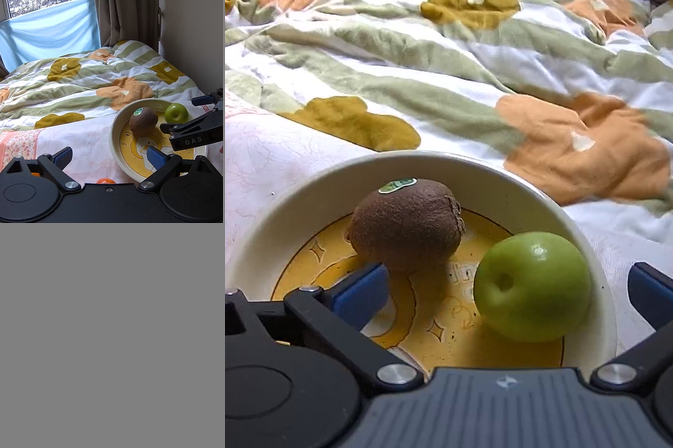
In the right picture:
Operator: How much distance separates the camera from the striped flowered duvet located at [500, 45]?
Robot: about 69.1 centimetres
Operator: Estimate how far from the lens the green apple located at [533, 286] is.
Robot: about 15.1 centimetres
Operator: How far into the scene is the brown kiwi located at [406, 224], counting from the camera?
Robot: about 18.0 centimetres
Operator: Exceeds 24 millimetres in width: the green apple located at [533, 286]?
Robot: yes
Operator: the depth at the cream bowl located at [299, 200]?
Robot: about 19.8 centimetres
